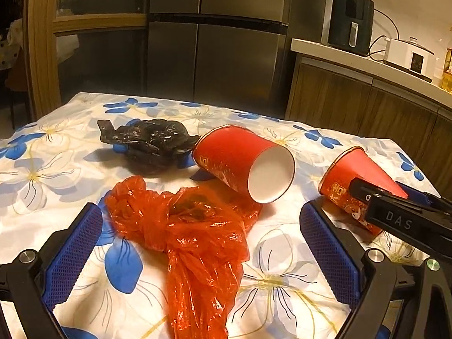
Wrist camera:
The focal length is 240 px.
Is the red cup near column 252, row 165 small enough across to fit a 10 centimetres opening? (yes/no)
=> Yes.
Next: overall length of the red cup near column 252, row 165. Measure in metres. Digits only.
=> 0.099
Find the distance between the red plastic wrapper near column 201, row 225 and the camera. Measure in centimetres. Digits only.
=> 13.6
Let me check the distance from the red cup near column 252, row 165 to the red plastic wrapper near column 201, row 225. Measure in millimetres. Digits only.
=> 72
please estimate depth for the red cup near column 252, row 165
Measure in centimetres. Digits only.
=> 18.7
